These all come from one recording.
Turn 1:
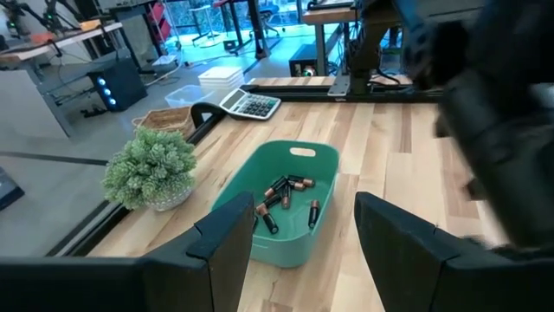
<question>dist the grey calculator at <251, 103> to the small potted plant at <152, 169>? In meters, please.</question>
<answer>0.412 m.</answer>
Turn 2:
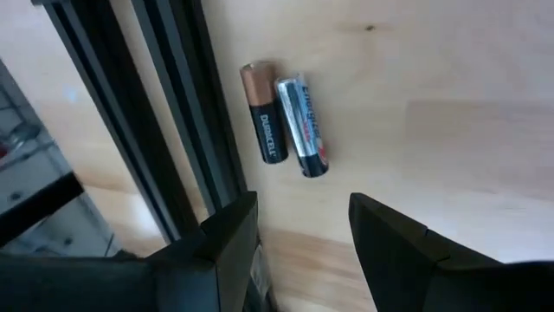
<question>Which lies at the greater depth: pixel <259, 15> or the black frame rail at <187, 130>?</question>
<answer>The black frame rail at <187, 130>.</answer>
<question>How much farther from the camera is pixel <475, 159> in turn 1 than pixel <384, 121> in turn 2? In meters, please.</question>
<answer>0.038 m.</answer>
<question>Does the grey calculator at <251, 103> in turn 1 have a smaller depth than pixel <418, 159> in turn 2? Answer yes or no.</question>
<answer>No.</answer>
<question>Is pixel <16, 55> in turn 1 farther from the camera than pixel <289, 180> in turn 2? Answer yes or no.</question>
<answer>Yes.</answer>
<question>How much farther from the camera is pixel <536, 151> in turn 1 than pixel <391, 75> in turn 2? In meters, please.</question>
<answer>0.026 m.</answer>
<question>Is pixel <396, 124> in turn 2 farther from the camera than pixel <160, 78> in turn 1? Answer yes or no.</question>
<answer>No.</answer>
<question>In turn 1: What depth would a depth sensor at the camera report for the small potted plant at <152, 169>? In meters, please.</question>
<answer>0.452 m.</answer>
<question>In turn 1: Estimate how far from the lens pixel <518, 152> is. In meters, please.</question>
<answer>0.145 m.</answer>
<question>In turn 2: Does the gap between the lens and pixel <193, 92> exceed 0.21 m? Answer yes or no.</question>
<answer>No.</answer>
